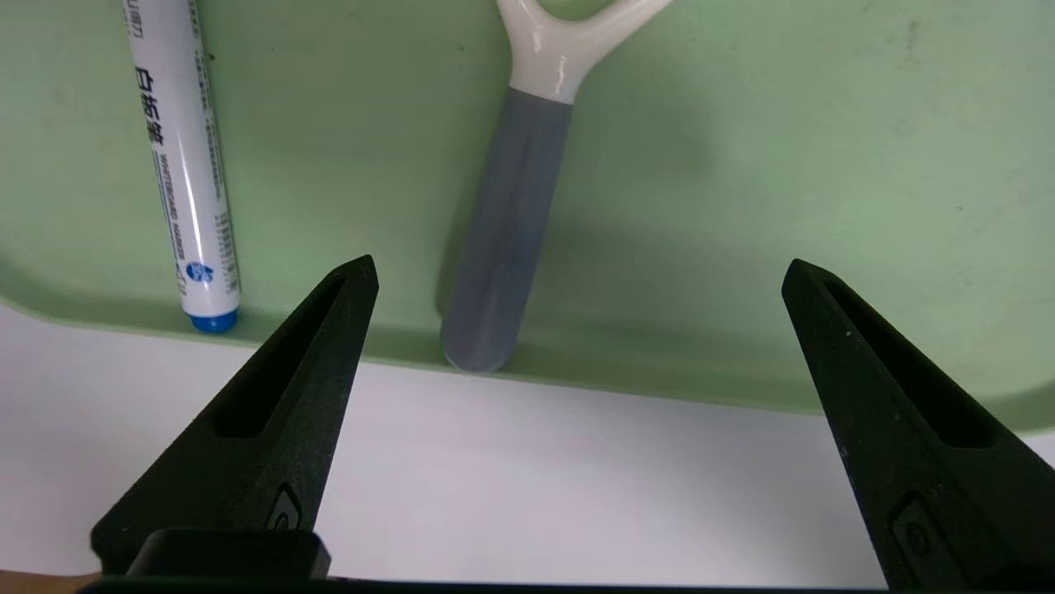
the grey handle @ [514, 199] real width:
0.020 meters
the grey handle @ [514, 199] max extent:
0.081 meters
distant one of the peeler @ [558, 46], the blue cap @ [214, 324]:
the blue cap
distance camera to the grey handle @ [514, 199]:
0.142 meters
